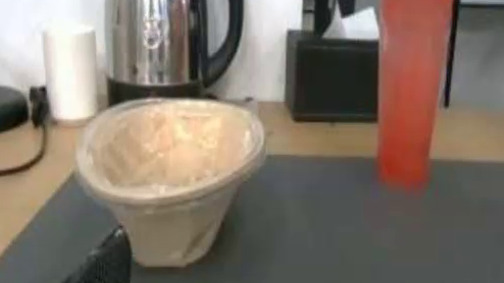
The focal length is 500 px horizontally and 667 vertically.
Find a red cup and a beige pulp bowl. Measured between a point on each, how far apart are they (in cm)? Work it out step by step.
Red cup: at (415, 8), depth ≈ 49.7 cm
Beige pulp bowl: at (164, 161), depth ≈ 48.8 cm
Difference in the image plane ≈ 27.5 cm
Depth difference = 49.7 − 48.8 = 0.9 cm
Straight-line distance = √(difference in the image plane² + depth difference²) = √(27.5² + 0.9²) = 27.5 cm
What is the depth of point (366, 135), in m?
0.727
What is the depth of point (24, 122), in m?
0.706
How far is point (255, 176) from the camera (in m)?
0.568
